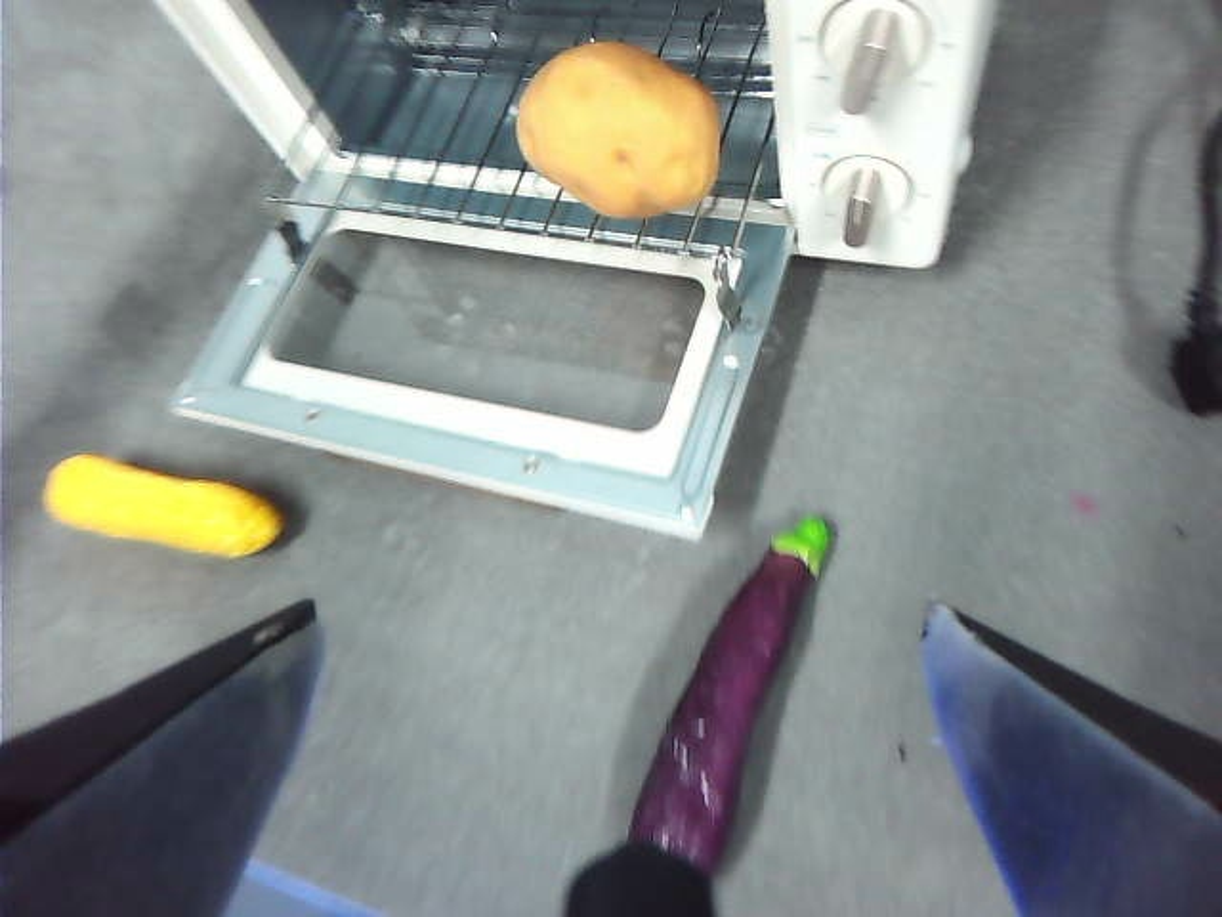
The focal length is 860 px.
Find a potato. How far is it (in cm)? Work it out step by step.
Pixel: (621, 128)
Edges: (534, 73), (711, 187)
Apparent span = √((711 − 534)² + (187 − 73)²) = 211 px
Real span ≈ 8.5 cm
Distance = focal length × real span ÷ apparent span = 860 × 8.5 ÷ 211 = 34.6 cm
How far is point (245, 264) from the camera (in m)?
0.541
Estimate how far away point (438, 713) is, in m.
0.391
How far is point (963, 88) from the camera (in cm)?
30.6
